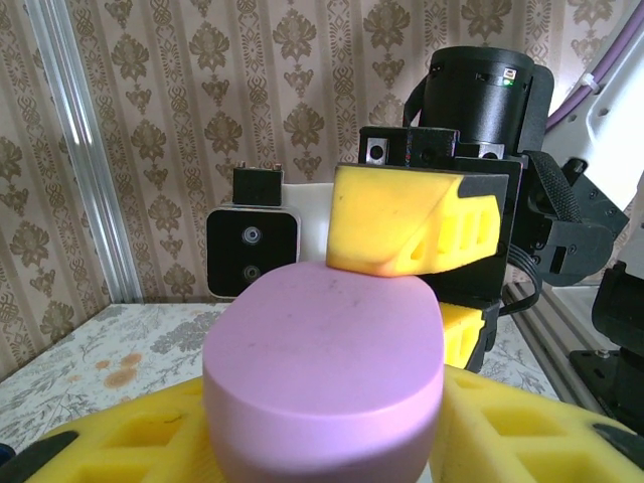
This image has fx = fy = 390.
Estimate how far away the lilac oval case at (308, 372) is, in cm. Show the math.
Physical span ≈ 3.7 cm
Edge pixels: (204, 372), (442, 372)
Span in pixels = 442 − 204 = 238 px
Depth = focal length × physical span / span in pixels = 390 × 3.7 / 238 = 6.1 cm
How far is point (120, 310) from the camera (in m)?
0.717
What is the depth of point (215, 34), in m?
0.619
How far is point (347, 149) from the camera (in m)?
0.646
